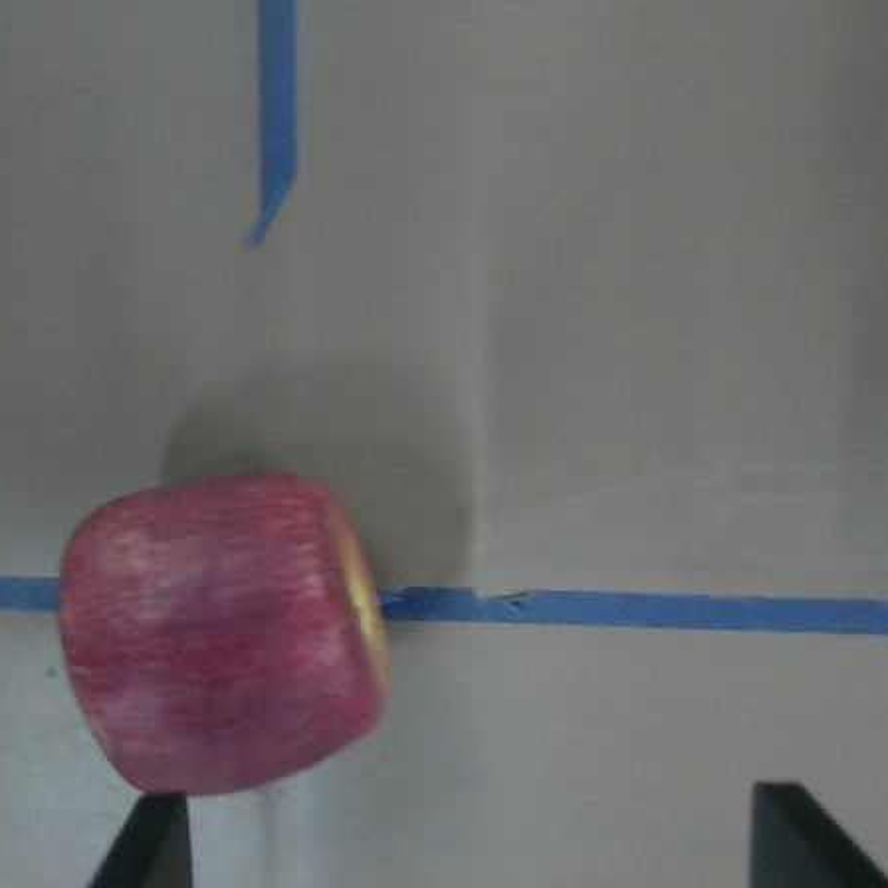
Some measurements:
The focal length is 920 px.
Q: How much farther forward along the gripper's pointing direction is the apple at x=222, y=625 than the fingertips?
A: About 47 millimetres.
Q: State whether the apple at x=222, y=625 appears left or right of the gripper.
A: Left.
